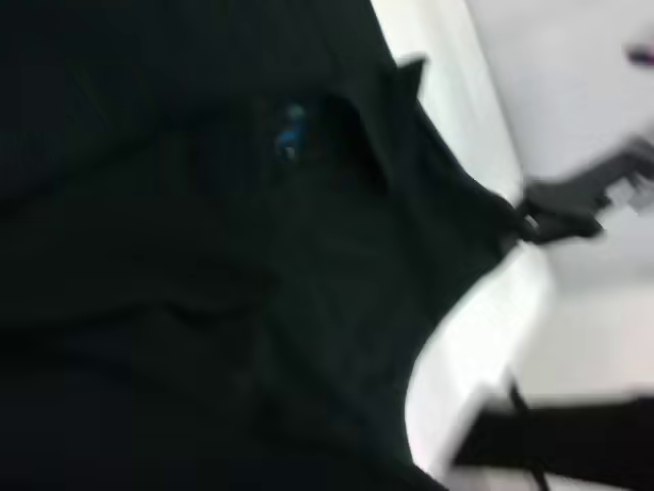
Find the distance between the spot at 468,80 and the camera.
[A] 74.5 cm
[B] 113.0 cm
A
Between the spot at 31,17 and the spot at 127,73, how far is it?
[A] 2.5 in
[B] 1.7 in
B
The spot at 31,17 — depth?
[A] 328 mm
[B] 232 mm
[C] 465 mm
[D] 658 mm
B
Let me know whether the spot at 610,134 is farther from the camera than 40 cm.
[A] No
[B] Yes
B
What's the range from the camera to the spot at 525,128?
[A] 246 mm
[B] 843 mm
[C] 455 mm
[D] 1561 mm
B
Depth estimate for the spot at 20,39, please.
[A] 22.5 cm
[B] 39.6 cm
A
